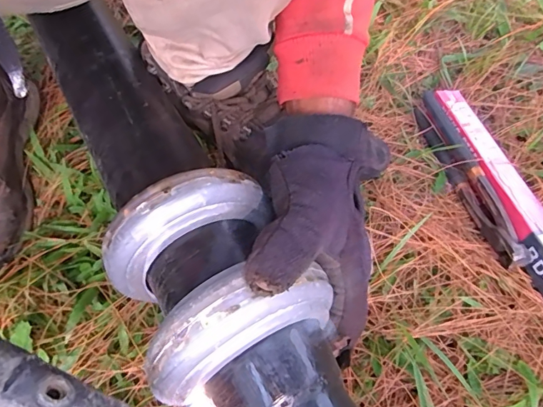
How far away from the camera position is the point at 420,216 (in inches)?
16.30

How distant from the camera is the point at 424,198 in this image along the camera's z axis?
439 mm

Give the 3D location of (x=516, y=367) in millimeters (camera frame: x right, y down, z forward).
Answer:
(197, 131, 331)

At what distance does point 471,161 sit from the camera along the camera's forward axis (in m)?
0.423

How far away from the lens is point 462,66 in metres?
0.535

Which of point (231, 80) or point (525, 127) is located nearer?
point (231, 80)

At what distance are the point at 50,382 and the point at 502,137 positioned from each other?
1.566 ft

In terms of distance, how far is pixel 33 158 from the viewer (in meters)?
0.513

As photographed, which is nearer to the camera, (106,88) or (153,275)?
(153,275)

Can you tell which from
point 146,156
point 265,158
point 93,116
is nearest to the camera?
point 146,156

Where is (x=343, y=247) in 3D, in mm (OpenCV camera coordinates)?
(48, 29, 284)

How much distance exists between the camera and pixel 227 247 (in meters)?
0.290

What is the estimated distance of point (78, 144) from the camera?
526 millimetres

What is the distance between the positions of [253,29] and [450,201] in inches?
10.86

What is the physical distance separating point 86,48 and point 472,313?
0.432m

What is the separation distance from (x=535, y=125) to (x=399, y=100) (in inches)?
6.15

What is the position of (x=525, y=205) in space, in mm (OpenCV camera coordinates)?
(242, 2, 394)

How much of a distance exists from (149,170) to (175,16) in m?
0.118

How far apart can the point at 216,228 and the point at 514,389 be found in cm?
27.0

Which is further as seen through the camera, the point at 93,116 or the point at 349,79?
the point at 93,116

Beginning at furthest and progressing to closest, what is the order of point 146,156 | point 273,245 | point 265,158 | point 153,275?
point 265,158, point 146,156, point 153,275, point 273,245

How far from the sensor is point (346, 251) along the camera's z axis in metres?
0.288

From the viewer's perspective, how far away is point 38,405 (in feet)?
0.608
